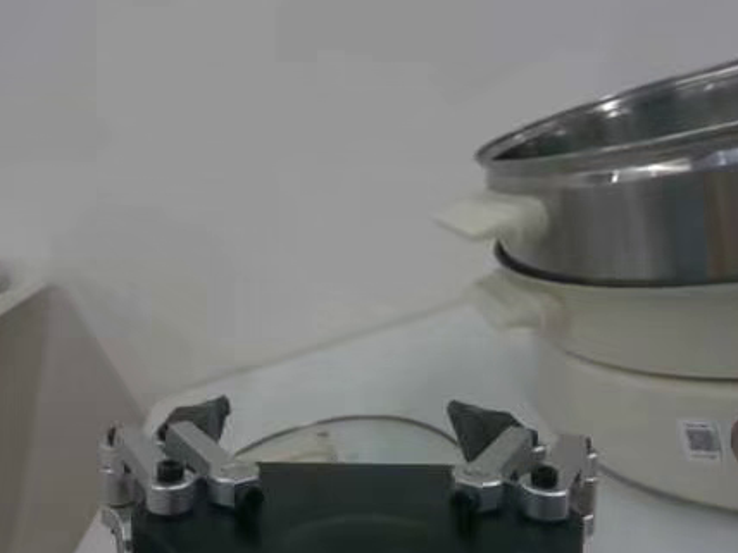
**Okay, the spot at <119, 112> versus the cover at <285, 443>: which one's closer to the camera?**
The cover at <285, 443> sits closer.

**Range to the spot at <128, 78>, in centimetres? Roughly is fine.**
Estimated at 64 centimetres.

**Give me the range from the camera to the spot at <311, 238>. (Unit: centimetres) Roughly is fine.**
It's 71 centimetres away.

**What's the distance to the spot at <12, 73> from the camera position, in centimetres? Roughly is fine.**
I'd estimate 62 centimetres.

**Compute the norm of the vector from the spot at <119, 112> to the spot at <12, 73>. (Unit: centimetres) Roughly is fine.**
Around 13 centimetres, point to point.

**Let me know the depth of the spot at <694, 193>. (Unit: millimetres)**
Its depth is about 267 millimetres.

